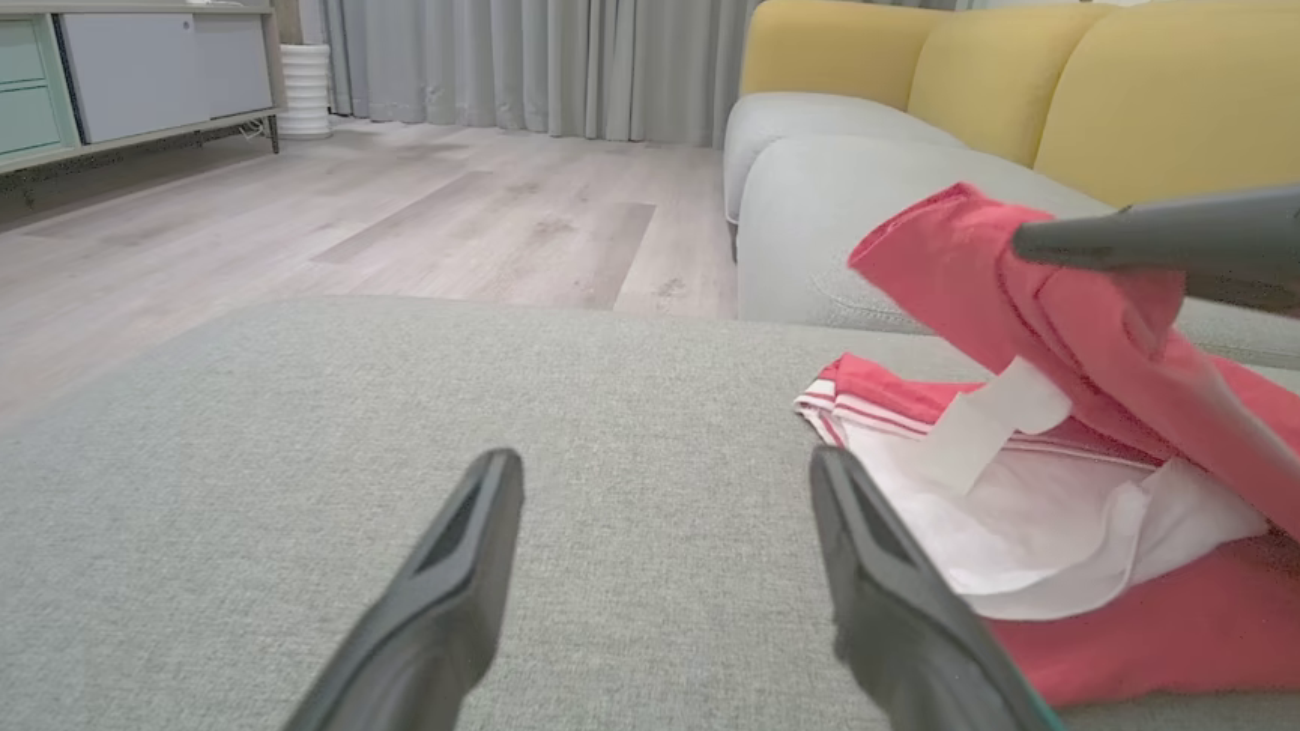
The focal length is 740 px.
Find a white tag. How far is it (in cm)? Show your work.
Location: (1018, 403)
Endpoints: (919, 476), (1048, 380)
Apparent size = sqrt((1048 - 919)^2 + (476 - 380)^2) = 161 px
Physical size ≈ 5.7 cm
Distance from the camera = focal length * physical size / apparent size = 740 * 5.7 / 161 = 26.2 cm
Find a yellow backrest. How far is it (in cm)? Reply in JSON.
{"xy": [1252, 90], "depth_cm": 92.2}
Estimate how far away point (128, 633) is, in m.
0.219
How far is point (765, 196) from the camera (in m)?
1.205
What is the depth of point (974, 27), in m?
2.040
